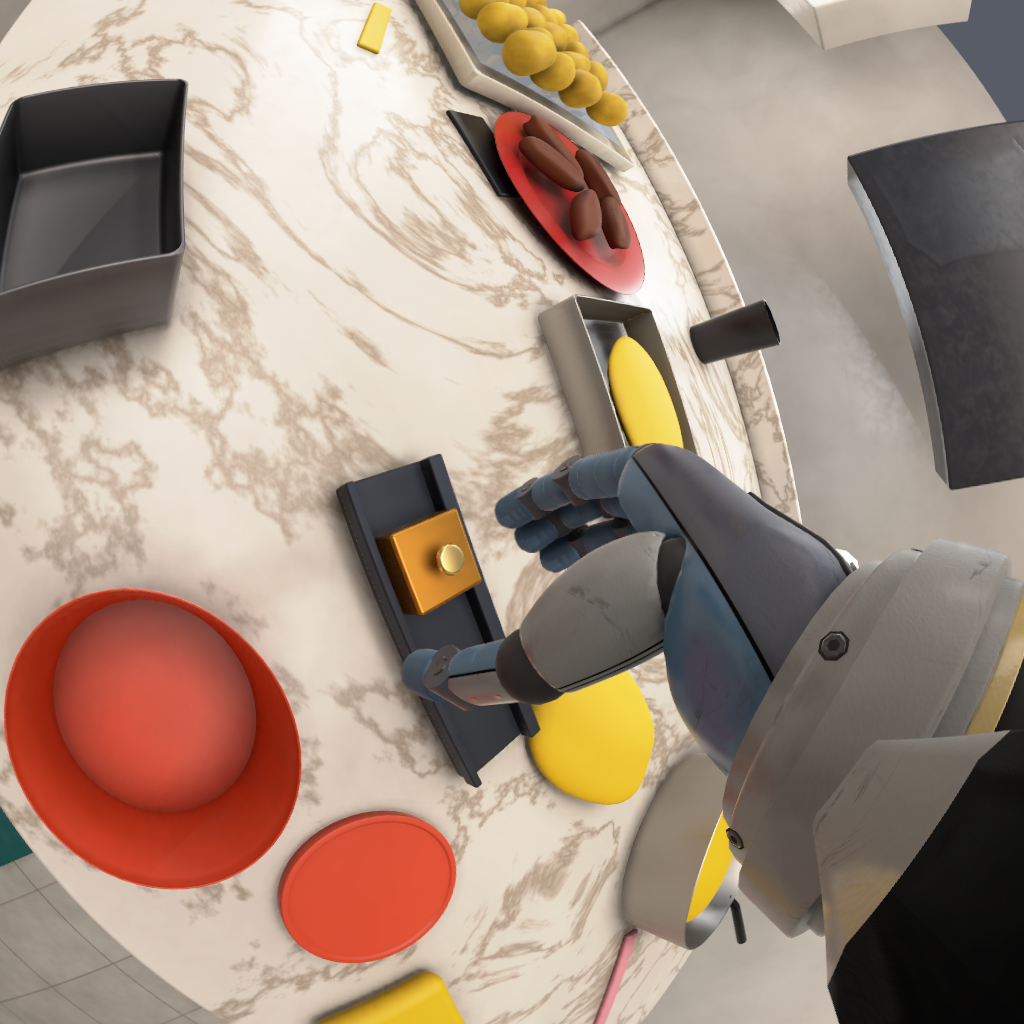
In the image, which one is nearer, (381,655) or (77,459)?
(77,459)

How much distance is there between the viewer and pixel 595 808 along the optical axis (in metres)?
0.416

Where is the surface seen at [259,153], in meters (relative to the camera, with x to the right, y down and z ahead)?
(-0.212, -0.300, 0.235)

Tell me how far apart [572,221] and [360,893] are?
0.744 metres

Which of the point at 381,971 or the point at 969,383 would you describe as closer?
the point at 381,971

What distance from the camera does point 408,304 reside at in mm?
333

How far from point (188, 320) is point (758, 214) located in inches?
76.09

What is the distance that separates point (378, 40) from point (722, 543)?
2.349ft

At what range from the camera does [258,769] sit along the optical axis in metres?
0.188

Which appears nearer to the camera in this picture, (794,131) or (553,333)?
(553,333)

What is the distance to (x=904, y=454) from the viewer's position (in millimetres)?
1210

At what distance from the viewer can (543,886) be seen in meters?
0.345

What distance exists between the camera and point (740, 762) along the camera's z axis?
0.047 metres

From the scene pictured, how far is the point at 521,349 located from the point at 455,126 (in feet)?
1.107

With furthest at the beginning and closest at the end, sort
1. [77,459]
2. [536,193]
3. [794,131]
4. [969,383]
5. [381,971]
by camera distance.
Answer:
1. [794,131]
2. [969,383]
3. [536,193]
4. [381,971]
5. [77,459]

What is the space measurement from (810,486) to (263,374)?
190.5 centimetres

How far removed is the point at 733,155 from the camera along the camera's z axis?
122.0 centimetres

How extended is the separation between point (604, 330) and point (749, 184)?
153.6 centimetres

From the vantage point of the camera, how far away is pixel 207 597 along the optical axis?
0.206m

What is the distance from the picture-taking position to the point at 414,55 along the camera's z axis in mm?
371

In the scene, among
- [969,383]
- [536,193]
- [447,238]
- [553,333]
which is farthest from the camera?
[969,383]

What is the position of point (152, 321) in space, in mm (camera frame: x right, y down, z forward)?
(-215, -114, 181)

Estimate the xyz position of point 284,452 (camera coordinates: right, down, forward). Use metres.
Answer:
(-0.145, -0.038, 0.251)
